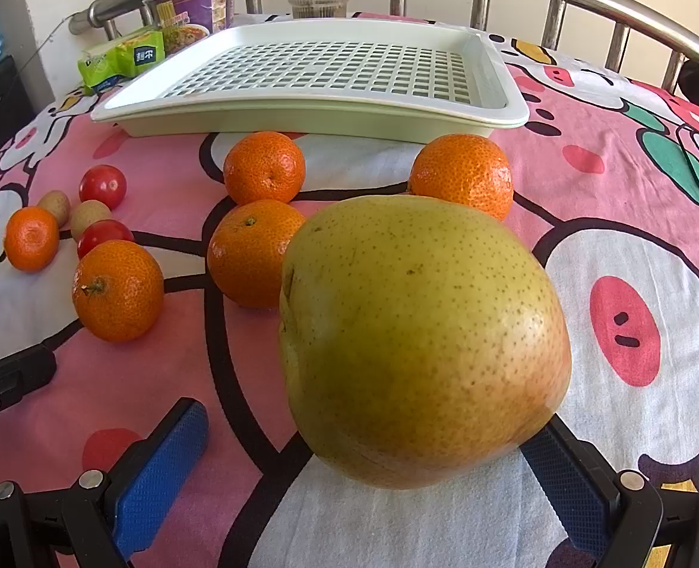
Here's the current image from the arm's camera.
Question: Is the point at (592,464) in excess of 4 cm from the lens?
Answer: Yes.

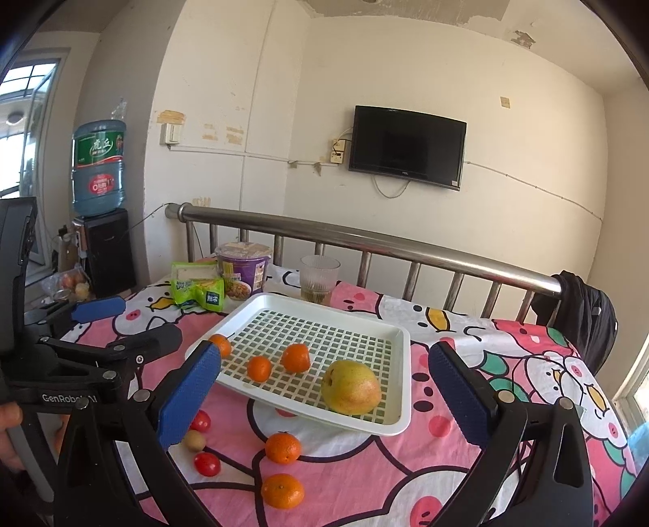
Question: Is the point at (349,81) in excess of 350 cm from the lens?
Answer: No.

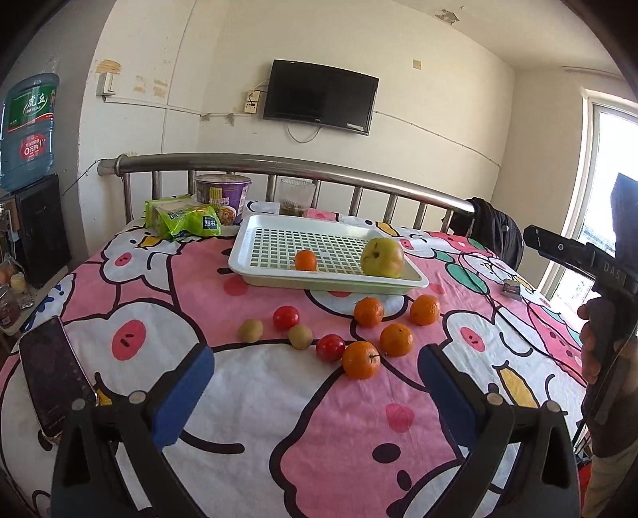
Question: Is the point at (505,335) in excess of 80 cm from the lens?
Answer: No.

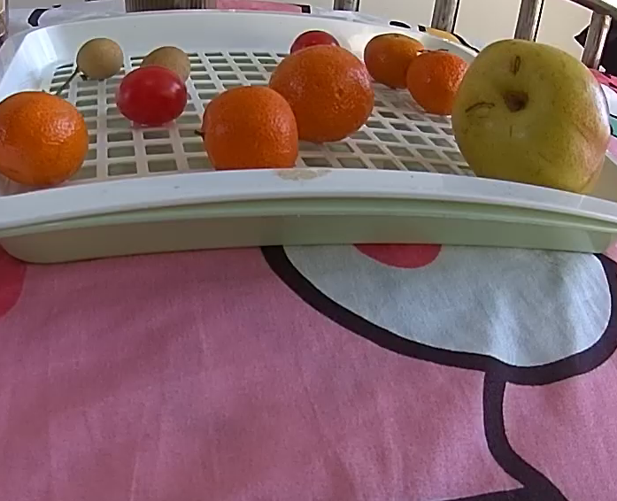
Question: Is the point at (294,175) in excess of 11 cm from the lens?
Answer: Yes.

